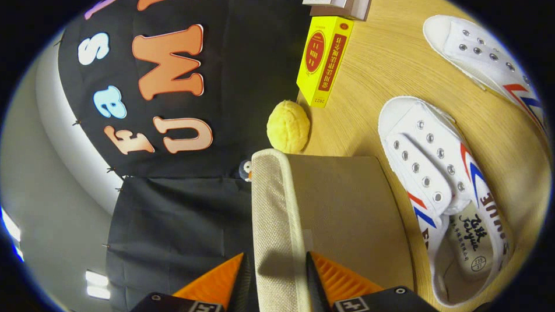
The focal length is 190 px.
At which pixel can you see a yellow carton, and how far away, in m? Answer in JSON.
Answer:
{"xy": [324, 58], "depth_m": 0.357}

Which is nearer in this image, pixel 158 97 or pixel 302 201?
pixel 302 201

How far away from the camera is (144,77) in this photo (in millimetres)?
600

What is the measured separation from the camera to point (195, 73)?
65.0 centimetres

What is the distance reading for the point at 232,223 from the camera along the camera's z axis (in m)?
1.068

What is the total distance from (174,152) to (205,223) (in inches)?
20.64

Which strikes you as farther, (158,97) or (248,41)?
(158,97)

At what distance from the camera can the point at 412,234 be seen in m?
0.162

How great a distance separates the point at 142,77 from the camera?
597mm

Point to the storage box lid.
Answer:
(273, 215)

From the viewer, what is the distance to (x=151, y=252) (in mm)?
818

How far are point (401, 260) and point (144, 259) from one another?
1.266 metres

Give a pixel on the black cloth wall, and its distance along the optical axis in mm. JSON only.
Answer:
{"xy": [174, 215], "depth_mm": 1030}

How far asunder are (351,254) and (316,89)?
393 mm

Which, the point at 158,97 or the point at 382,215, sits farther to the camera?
the point at 158,97

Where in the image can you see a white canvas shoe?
(443, 192)

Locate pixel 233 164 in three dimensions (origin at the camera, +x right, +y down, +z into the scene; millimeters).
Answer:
(-265, 55, 1131)

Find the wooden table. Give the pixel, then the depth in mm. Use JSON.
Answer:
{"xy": [396, 70], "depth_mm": 205}

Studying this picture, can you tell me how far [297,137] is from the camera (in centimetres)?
53.0

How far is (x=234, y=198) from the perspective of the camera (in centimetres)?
116.7

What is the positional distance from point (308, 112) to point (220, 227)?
35.72 inches

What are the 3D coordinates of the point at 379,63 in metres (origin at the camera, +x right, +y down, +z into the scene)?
(0.161, -0.175, 0.238)
